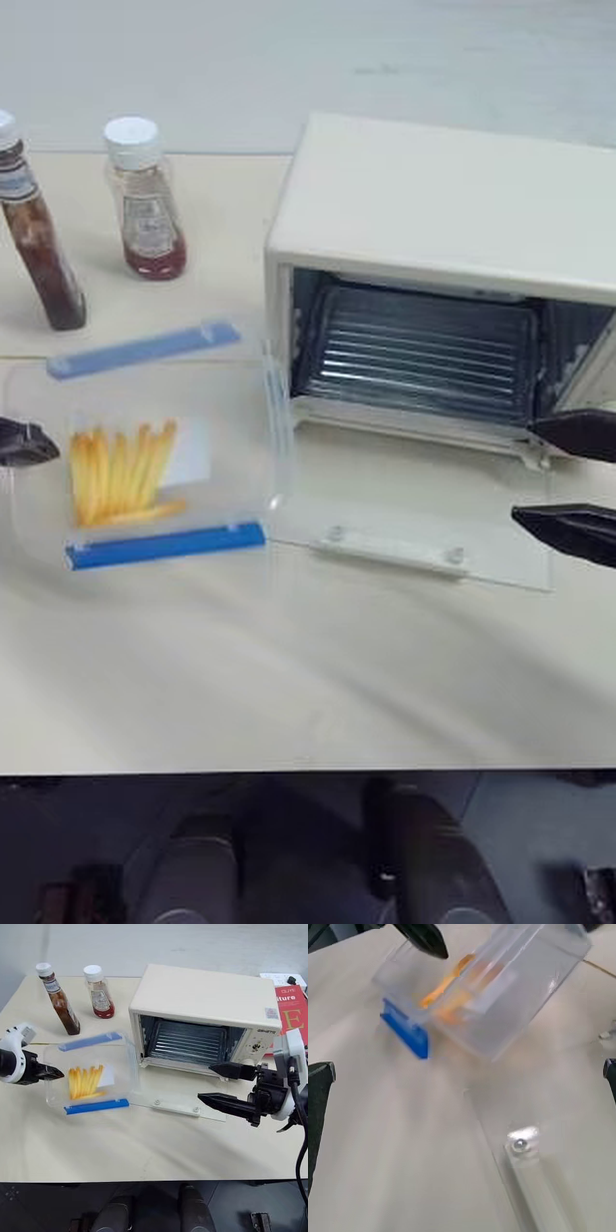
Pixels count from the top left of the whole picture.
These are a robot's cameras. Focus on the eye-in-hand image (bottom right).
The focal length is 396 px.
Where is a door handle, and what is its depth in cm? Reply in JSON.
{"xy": [538, 1201], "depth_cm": 25.7}
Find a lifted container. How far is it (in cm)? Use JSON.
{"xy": [485, 986], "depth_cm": 31.4}
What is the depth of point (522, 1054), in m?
0.38
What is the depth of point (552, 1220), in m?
0.24
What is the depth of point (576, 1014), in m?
0.40
